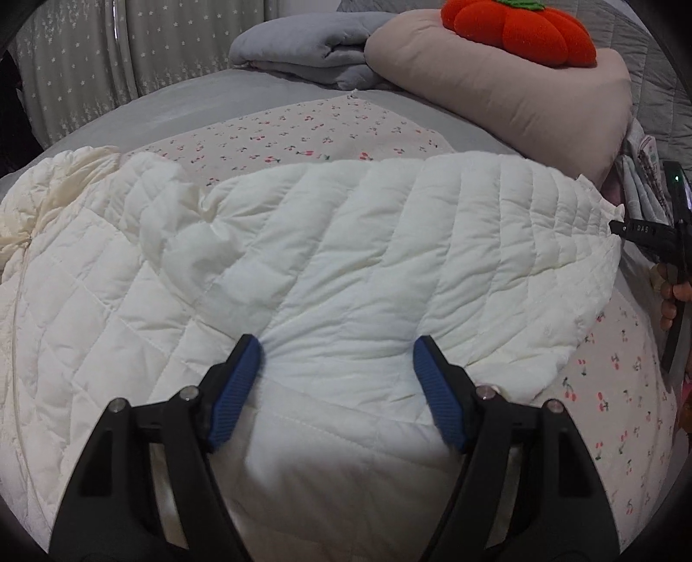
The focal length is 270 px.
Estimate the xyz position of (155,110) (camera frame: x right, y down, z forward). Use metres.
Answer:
(-0.475, -0.436, 0.476)

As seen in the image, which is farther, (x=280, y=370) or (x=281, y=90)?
(x=281, y=90)

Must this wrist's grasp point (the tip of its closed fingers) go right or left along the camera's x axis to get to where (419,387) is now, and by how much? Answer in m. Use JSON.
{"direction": "right", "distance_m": 0.034}

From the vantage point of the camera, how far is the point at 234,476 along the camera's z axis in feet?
0.238

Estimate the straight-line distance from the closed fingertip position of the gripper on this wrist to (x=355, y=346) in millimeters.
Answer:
24

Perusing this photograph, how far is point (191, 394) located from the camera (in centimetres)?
7.1

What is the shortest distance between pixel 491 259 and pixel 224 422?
141 millimetres

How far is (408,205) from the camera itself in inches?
5.43

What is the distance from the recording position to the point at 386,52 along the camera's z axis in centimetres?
41.1

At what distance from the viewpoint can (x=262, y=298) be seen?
118 mm

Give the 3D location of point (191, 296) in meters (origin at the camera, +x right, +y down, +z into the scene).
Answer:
(-0.071, 0.010, 0.118)

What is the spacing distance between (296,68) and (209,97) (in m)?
0.235

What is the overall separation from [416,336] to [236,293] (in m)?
0.084

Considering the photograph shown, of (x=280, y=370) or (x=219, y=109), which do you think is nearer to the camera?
(x=280, y=370)

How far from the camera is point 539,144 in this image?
288 mm

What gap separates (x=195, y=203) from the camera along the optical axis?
137mm

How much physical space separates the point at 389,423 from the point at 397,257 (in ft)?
0.243

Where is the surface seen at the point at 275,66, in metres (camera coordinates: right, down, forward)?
(-0.180, -0.627, 0.600)

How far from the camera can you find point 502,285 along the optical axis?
0.399 feet

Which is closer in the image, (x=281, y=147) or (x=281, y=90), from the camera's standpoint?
(x=281, y=147)

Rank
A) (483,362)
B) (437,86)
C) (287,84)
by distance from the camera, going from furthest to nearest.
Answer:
(287,84)
(437,86)
(483,362)

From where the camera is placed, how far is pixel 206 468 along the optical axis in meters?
0.048

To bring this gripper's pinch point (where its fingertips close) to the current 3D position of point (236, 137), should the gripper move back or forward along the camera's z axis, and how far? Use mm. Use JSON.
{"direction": "forward", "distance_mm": 162}

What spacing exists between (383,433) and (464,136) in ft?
1.356

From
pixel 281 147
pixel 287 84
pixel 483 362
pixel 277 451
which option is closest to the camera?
pixel 277 451

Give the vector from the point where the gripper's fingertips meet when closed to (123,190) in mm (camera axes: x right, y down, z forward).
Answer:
(-156, -98, 12)

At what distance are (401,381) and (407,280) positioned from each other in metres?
0.045
